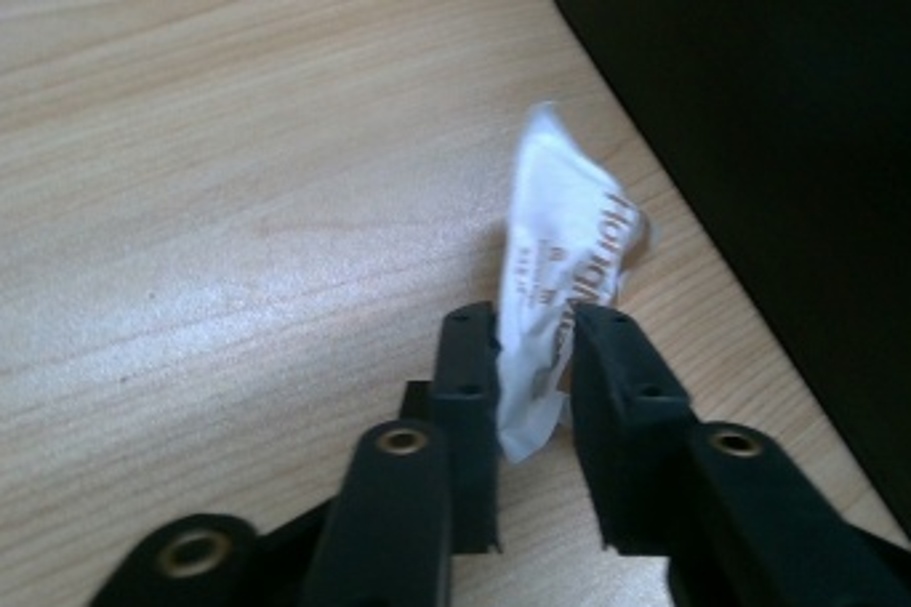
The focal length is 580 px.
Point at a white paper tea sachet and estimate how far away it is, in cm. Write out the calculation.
Location: (576, 224)
Edge pixels: (501, 278), (615, 292)
Size in pixels = √((615 - 501)² + (292 - 278)²) = 115 px
Physical size ≈ 2.1 cm
Depth = focal length × physical size / size in pixels = 580 × 2.1 / 115 = 10.6 cm
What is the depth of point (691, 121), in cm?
12.5
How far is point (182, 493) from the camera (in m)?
0.101
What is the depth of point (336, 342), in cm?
11.3
